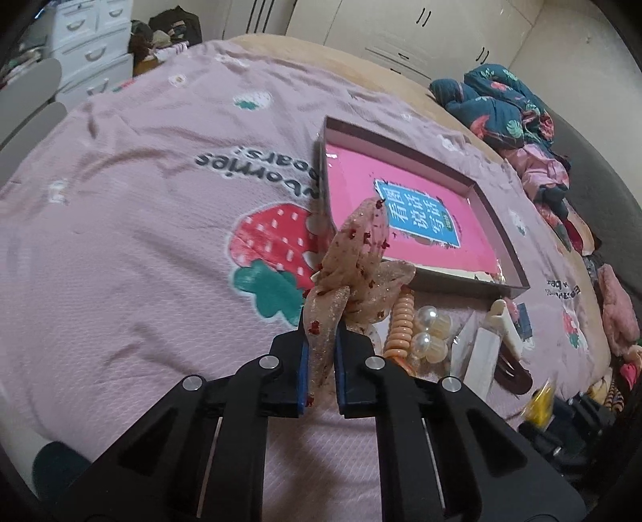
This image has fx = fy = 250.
What's the z-distance of the tray @ (504,237) from the camera? A rough figure will do. The distance between the camera and the tray @ (504,237) comes out to 0.31 metres.
is the spot at pixel (364,454) behind the spot at pixel (386,134) depth-wise no
How far does the spot at pixel (287,286) sit from the tray @ (504,237)? A rough figure will do. A string stretched from the tray @ (504,237) to the spot at pixel (287,286) would measure 0.35 metres.
Range to the spot at pixel (232,119)? A rough figure will do. The spot at pixel (232,119) is at a depth of 0.27 metres.
Which is farther from the spot the photo was taken from, the spot at pixel (287,286) or the spot at pixel (298,338)? Seen from the camera, of the spot at pixel (287,286) and the spot at pixel (298,338) the further one is the spot at pixel (287,286).
What distance separates the spot at pixel (176,305) from the camera? A rough figure will do. Along the camera's viewing axis, the spot at pixel (176,305) is 0.14 metres out.
